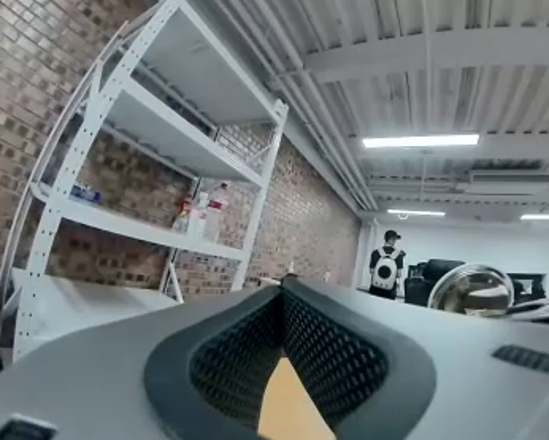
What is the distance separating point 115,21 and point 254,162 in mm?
1572

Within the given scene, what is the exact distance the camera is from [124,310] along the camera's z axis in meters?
1.00

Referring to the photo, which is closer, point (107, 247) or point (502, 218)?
point (107, 247)

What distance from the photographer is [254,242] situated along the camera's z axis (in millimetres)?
2384

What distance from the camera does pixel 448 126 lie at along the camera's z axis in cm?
241.2

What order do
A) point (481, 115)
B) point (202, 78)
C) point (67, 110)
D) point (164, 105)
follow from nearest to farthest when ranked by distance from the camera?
1. point (164, 105)
2. point (67, 110)
3. point (202, 78)
4. point (481, 115)

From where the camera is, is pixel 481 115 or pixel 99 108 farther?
pixel 481 115

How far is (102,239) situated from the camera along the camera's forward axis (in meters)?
1.19

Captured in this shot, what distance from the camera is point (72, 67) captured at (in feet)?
2.70

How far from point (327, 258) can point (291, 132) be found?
94.29 inches

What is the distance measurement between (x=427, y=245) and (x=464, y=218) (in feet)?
3.03

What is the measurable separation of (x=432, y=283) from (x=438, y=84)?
1.88 metres

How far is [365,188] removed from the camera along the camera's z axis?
4.09 m

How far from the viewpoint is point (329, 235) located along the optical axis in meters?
4.11

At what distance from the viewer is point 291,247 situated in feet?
9.86

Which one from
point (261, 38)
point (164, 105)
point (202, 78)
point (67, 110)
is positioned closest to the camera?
point (164, 105)

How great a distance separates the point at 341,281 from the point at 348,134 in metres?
3.19

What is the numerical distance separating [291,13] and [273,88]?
2.467 feet

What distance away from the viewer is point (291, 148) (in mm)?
2699

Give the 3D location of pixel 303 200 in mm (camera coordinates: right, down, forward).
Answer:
(386, -245, 3148)

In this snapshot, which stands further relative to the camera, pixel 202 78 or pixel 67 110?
pixel 202 78

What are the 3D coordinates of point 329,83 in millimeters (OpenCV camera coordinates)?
(605, -1473, 2295)

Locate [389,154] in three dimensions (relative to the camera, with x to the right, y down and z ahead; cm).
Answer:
(172.2, -92.1, 326.4)
